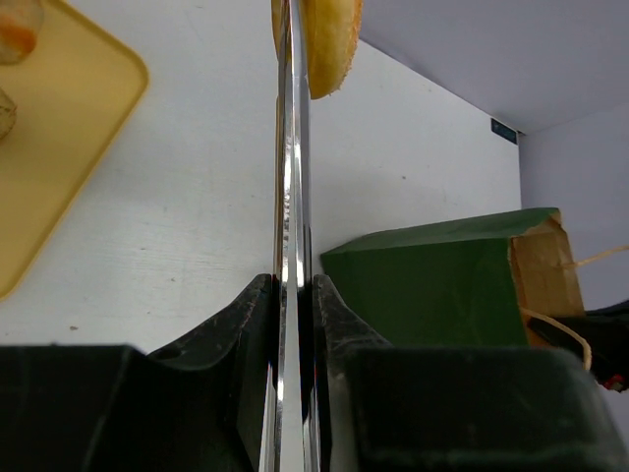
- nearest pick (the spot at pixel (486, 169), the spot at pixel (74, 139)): The spot at pixel (74, 139)
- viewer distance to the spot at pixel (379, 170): 0.64 m
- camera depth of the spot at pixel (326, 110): 0.59 m
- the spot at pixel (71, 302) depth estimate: 0.38 m
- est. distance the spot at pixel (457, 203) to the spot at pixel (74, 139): 0.64 m
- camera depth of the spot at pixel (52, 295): 0.37 m
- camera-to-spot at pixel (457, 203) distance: 0.75 m
